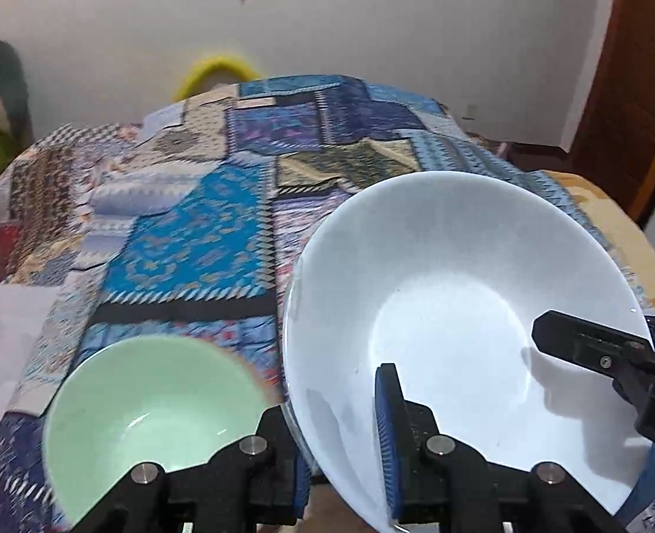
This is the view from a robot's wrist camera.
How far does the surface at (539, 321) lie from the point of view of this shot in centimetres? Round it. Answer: 12 cm.
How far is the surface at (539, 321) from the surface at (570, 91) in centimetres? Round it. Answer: 240 cm.
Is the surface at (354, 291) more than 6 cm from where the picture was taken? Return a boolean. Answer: True
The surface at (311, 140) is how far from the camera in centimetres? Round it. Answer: 61 cm.
